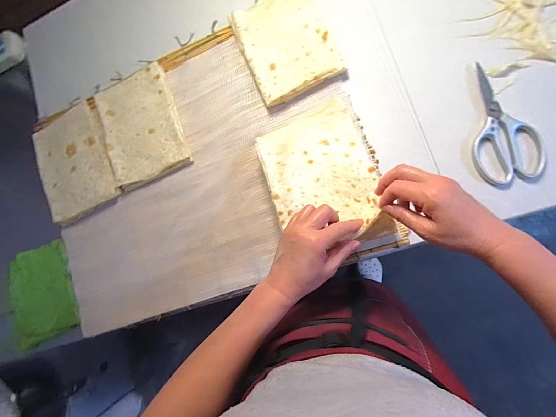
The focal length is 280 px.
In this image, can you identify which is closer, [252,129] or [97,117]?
[252,129]

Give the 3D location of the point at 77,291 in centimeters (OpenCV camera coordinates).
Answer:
(-44.7, 18.5, 61.9)

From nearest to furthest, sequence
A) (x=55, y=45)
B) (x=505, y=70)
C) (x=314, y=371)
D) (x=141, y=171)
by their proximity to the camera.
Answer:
(x=314, y=371), (x=505, y=70), (x=141, y=171), (x=55, y=45)

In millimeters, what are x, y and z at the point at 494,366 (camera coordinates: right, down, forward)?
(918, 669, 1175)

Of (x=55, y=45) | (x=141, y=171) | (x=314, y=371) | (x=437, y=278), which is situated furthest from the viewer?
(x=437, y=278)

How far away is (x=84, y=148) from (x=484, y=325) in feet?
5.20

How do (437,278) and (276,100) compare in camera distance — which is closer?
(276,100)

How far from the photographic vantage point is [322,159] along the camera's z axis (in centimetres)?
44.5

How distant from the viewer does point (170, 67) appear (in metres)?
0.61

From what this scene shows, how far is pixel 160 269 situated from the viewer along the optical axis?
587 mm

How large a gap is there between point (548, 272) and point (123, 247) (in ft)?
2.29

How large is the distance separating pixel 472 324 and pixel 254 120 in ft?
4.37

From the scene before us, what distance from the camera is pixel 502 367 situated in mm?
1156

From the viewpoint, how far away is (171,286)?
0.57 metres

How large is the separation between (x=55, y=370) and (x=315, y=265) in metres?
1.00

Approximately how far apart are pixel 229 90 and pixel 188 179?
200 mm

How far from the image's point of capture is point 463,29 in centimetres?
48.2

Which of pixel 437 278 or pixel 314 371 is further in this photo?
pixel 437 278

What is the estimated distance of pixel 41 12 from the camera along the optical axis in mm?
733

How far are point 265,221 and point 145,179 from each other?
0.882 feet

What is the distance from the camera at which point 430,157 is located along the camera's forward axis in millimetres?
484

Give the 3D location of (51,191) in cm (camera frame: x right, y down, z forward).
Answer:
(-51.2, -3.9, 62.7)

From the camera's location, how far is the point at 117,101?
59.8 centimetres
